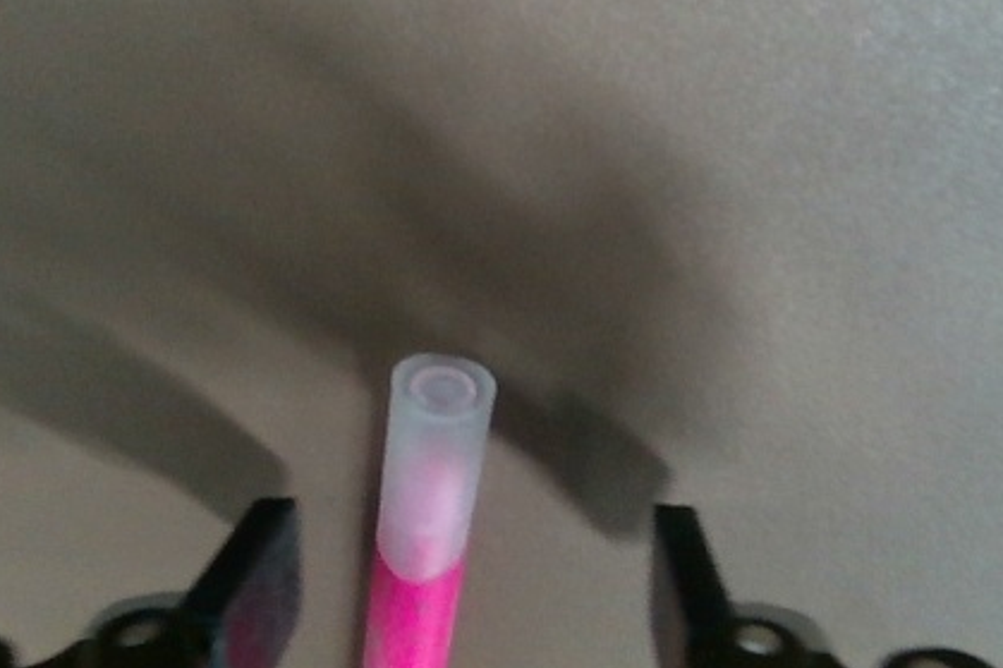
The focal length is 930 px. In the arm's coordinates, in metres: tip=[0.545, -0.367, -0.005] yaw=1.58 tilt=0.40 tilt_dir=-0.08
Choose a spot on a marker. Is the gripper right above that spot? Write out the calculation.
Marker: pixel (412, 633)
Where the gripper would land: (472, 585)
Gap right in the image ≈ -0.010 m
Gap up in the image ≈ -0.005 m
Image right, in the arm's axes = (cos(yaw), sin(yaw)) = (cos(1.58), sin(1.58)) = (-0.009, 1.000)
Image up, in the arm's axes = (-sin(yaw), cos(yaw)) = (-1.000, -0.009)
Move = gap right · image right + gap up · image up = -0.010 · (-0.009, 1.000) + (-0.005) · (-1.000, -0.009) = (0.005, -0.010) m
New position = tip + move = (0.545, -0.367) + (0.005, -0.010) = (0.550, -0.377) m
Length of the move = √(0.005² + (-0.010)²) = 0.011 m
Lined up (within 0.02 m)? 0.011 < 0.02, so yes
